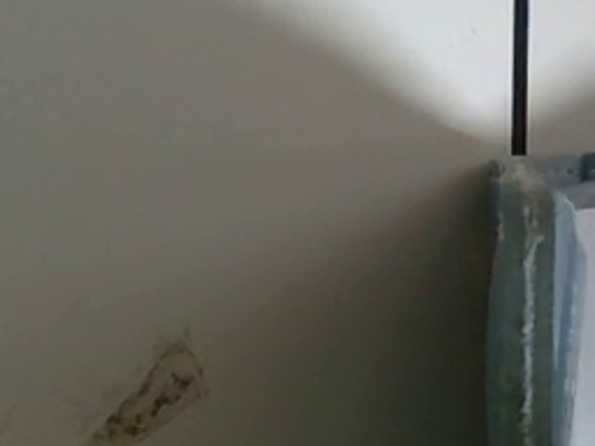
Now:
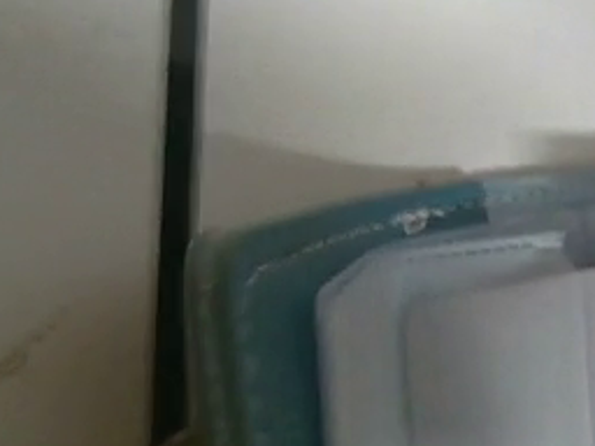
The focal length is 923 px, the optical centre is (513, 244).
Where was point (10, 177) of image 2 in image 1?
out of view
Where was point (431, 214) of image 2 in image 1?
moved
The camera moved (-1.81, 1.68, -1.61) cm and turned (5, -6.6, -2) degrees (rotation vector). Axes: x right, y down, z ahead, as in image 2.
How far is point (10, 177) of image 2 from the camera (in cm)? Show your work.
Match in image 1: out of view, so can't triangulate
Depth by eye: about 7.8 cm
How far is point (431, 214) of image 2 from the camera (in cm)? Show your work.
Match in image 1: it moved, so can't triangulate
Depth by eye: about 8.9 cm
